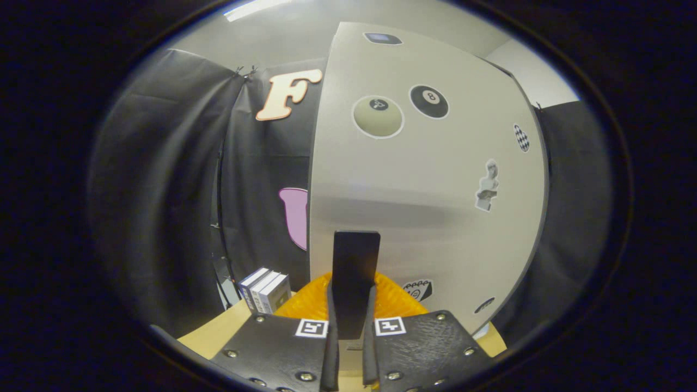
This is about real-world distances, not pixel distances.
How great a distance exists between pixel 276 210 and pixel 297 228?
104mm

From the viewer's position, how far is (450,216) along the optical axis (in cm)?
15.4

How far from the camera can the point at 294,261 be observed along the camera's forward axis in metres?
0.609

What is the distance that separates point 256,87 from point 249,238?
79.0cm

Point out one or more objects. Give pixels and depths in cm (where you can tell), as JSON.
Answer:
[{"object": "cream ball", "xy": [378, 116]}, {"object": "black eight-ball", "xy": [429, 101]}, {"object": "flat dark slab", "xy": [355, 277], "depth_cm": 10.9}, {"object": "black cloth wall", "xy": [163, 179]}, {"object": "light wooden tabletop", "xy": [218, 331]}]

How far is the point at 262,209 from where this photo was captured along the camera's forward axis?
60.9cm

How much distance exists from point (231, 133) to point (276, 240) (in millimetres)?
565

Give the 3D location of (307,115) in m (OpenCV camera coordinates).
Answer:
(-0.160, -0.359, 0.548)

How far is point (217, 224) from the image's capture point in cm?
61.5

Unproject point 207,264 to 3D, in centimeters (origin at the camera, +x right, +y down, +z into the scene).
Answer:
(-61.8, 30.1, 52.4)

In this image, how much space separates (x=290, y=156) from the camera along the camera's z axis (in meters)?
0.571

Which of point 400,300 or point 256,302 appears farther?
point 256,302

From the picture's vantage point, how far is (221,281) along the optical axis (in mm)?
616

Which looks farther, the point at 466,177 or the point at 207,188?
the point at 207,188

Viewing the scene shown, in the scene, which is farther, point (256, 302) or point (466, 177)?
point (256, 302)

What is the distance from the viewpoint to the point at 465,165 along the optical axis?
148mm

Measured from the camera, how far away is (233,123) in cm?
58.7
